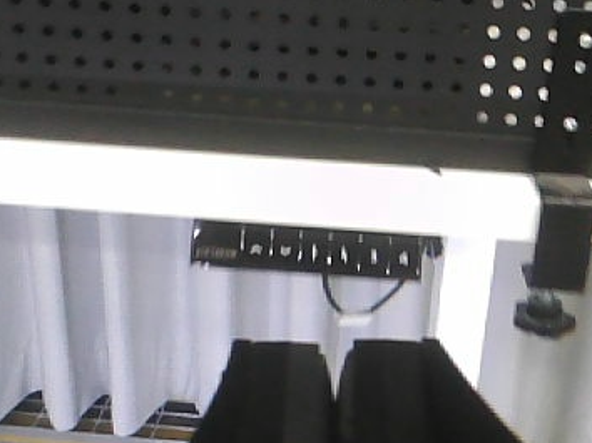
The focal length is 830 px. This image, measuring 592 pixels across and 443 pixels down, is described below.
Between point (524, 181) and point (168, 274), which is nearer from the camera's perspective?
point (524, 181)

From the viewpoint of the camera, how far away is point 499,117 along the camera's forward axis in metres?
0.452

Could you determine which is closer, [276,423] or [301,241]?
[276,423]

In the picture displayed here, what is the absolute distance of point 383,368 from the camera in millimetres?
108

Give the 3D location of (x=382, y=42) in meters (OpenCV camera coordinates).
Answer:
(0.046, -0.097, 0.441)

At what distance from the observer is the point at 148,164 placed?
0.473 meters

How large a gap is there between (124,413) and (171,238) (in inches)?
12.96

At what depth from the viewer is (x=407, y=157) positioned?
467 millimetres

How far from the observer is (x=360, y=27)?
1.439ft

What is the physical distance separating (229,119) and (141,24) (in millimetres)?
70

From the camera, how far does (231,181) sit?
0.467m

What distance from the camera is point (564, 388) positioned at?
135.7 cm

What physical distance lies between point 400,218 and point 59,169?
19.3cm

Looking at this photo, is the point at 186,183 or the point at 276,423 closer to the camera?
the point at 276,423

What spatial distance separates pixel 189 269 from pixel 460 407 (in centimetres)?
126.3

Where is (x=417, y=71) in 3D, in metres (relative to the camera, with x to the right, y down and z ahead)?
(0.066, -0.082, 0.446)

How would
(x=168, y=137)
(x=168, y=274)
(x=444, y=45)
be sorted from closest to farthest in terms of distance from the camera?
(x=444, y=45) → (x=168, y=137) → (x=168, y=274)

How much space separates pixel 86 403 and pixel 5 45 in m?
1.107

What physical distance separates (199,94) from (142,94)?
3.2 centimetres

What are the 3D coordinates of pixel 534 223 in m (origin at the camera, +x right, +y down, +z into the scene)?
(0.129, 0.001, 0.443)

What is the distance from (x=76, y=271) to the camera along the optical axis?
53.27 inches

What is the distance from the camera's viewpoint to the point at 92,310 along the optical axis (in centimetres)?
139.4

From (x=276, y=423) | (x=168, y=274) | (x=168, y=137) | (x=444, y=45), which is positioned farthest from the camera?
(x=168, y=274)
